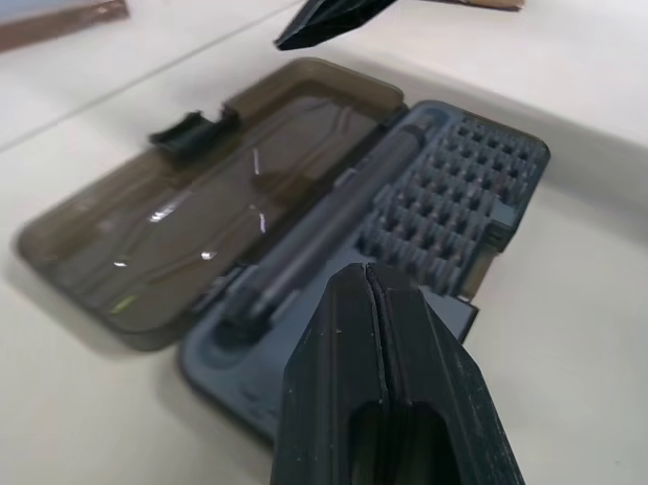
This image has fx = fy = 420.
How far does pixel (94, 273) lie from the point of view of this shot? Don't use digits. fifteen centimetres
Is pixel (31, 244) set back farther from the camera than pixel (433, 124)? nope
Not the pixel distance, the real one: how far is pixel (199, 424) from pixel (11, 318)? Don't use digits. eight centimetres
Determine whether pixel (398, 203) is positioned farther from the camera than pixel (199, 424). yep
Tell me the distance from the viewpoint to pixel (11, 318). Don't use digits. fourteen centimetres
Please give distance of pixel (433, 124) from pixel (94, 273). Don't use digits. eighteen centimetres
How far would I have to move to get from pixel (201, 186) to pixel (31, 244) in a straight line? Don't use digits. seven centimetres
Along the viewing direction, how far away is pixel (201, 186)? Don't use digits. nineteen centimetres
